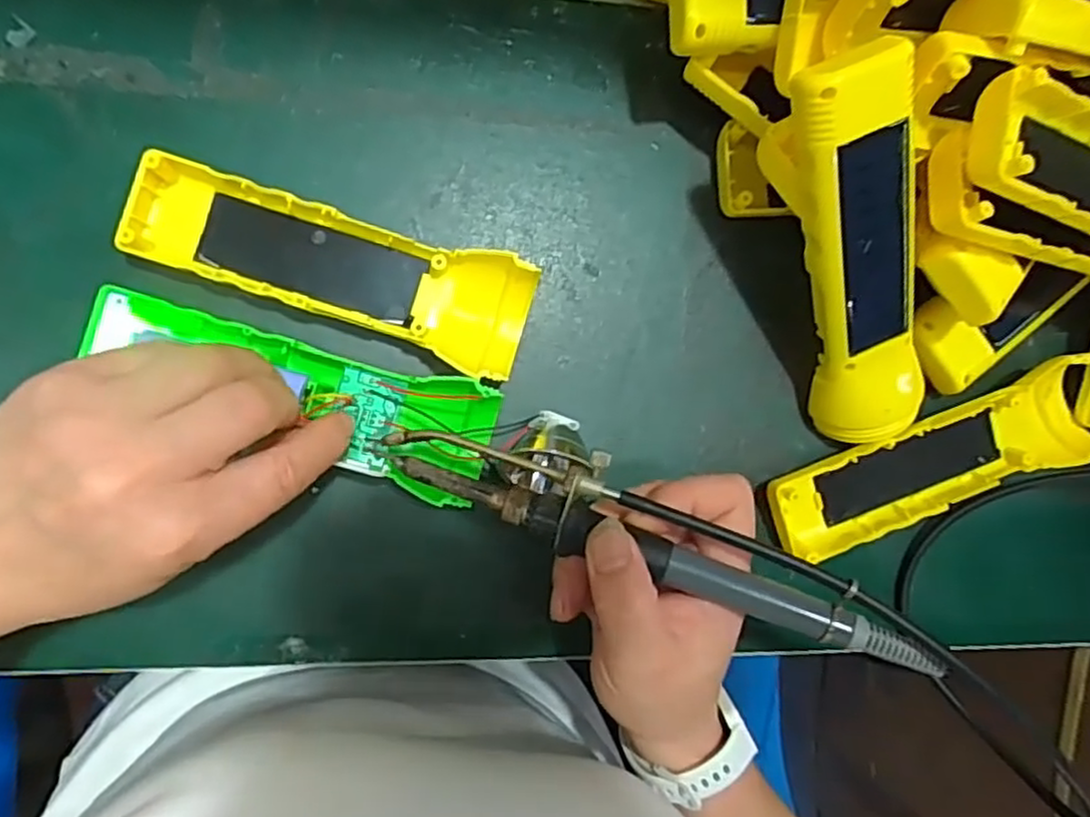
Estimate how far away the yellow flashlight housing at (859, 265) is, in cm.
28.8
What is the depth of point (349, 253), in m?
0.285
